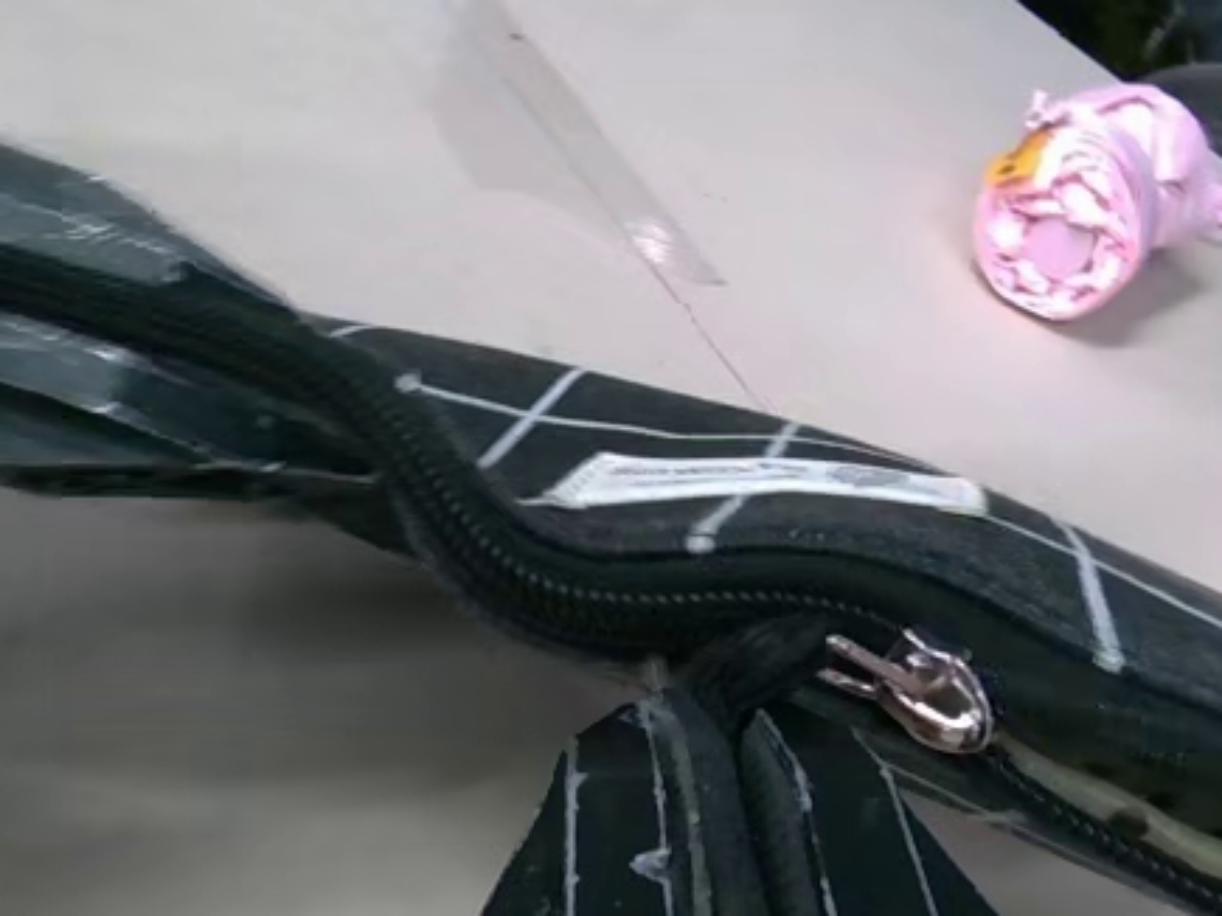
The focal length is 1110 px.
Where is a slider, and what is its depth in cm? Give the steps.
Pixel: (917, 692)
Endpoints: (825, 642), (994, 726)
Size in pixels = √((994 − 825)² + (726 − 642)²) = 189 px
Actual size ≈ 1.6 cm
Depth = focal length × actual size ÷ size in pixels = 1110 × 1.6 ÷ 189 = 9.4 cm
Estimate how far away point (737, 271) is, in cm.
31.6
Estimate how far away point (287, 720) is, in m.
0.169
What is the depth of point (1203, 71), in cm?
75.3
